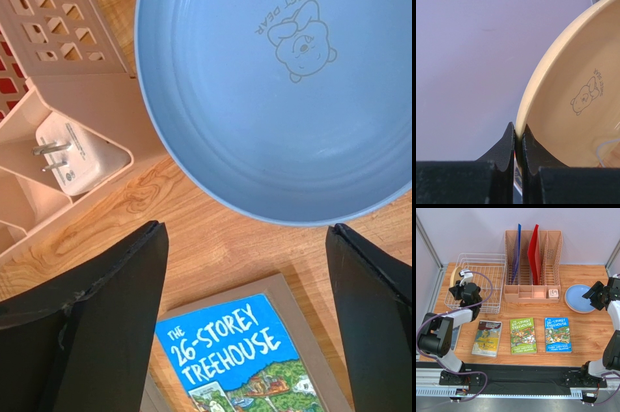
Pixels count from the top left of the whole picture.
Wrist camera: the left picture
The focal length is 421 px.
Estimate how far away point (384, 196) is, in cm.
20.1
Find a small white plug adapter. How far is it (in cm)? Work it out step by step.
Pixel: (73, 154)
Endpoints: (51, 114), (101, 181)
Span in the image = sqrt((101 - 51)**2 + (181 - 114)**2) = 84 px
Real span ~ 5.8 cm
Depth = focal length * real span / span in the image = 421 * 5.8 / 84 = 29.1 cm
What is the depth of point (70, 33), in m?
0.291
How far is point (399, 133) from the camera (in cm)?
20.6
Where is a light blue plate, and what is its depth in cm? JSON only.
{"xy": [302, 113], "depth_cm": 23.7}
